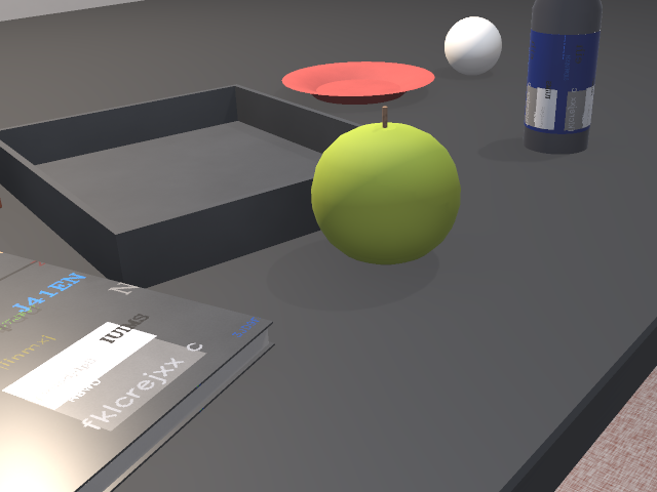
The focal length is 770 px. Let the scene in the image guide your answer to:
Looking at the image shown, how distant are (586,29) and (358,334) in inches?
11.74

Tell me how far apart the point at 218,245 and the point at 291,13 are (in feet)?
2.869

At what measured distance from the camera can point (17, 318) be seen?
1.108 ft

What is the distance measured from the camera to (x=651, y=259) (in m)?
0.391

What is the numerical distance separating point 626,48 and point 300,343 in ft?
2.302

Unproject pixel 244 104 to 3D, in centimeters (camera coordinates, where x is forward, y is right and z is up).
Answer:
(62.6, -6.7, 11.5)

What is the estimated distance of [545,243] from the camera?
1.355ft

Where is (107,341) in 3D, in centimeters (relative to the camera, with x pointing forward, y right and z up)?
(31.7, -9.0, -3.9)

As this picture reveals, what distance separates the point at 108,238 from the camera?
375 millimetres

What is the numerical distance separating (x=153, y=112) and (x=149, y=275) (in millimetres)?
248

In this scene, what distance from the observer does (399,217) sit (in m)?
0.358

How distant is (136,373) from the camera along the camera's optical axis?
0.295 m

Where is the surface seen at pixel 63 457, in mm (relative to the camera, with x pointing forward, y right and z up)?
(253, -86, -69)

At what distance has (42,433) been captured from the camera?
10.43 inches

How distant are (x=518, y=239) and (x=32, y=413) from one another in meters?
0.260

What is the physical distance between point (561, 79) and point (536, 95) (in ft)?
0.071

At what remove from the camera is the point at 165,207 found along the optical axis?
18.61 inches

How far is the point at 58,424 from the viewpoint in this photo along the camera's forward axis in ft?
0.881
